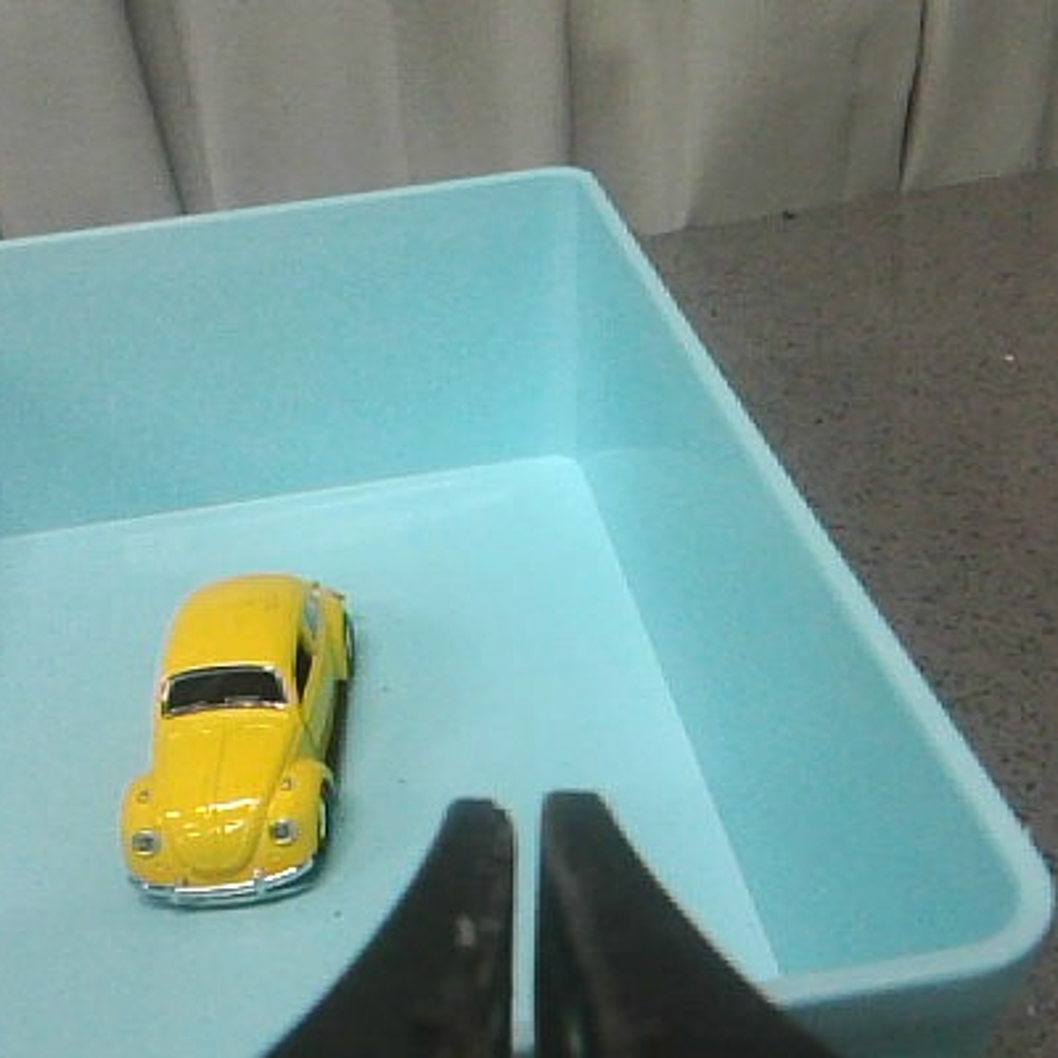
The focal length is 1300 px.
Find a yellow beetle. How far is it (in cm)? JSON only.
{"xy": [223, 826], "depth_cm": 30.0}
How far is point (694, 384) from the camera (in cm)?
29.2
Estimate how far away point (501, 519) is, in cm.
43.5
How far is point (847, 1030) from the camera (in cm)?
16.1
